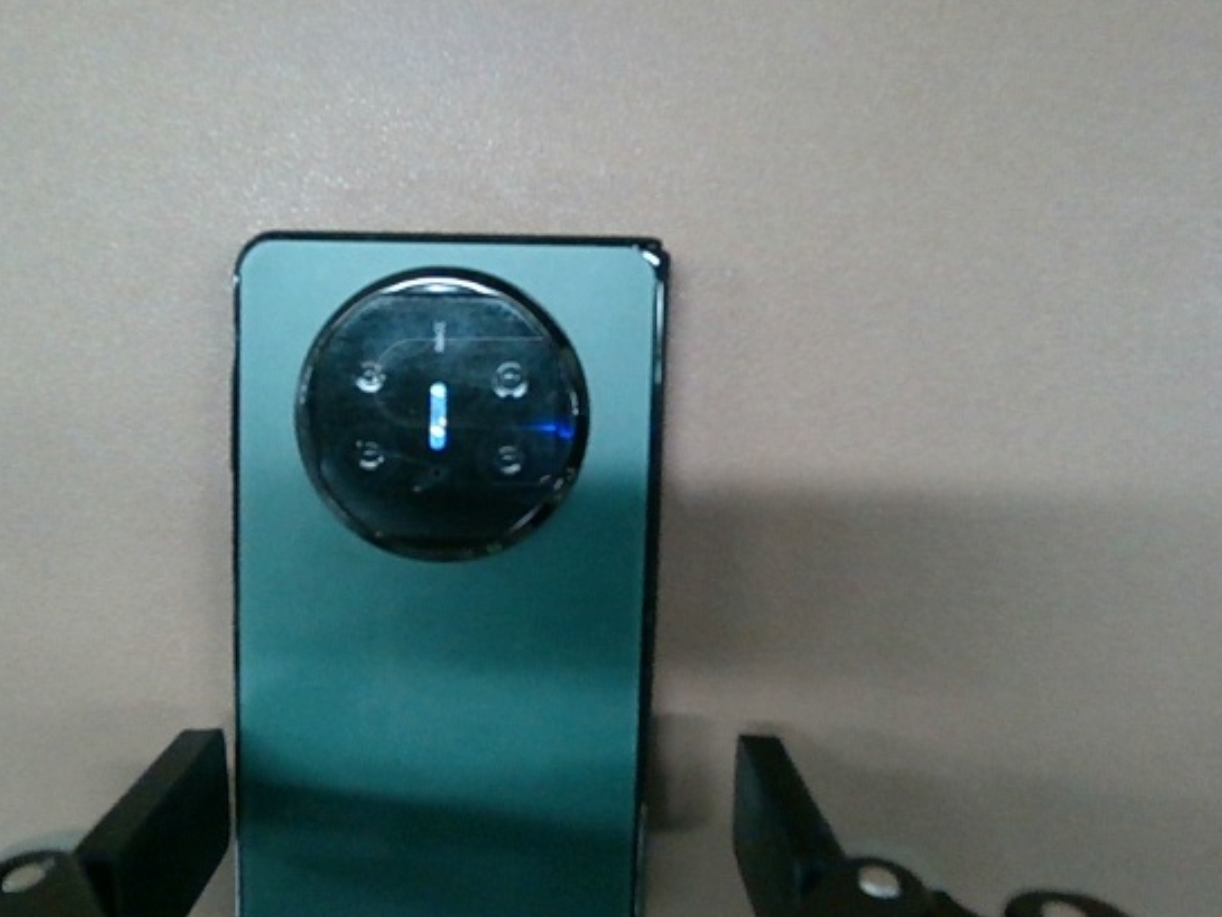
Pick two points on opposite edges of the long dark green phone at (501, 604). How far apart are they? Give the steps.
Actual size ≈ 6.9 cm
Edge pixels: (236, 604), (653, 604)
Size in pixels = 653 − 236 = 417 px
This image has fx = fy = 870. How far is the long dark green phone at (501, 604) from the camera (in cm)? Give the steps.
Depth = focal length × actual size / size in pixels = 870 × 6.9 / 417 = 14.4 cm
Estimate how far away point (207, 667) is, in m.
0.160
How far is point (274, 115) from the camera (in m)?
0.153
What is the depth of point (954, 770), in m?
0.154
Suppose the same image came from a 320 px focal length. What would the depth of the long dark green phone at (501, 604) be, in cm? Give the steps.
Depth = focal length × actual size / size in pixels = 320 × 6.9 / 417 = 5.3 cm
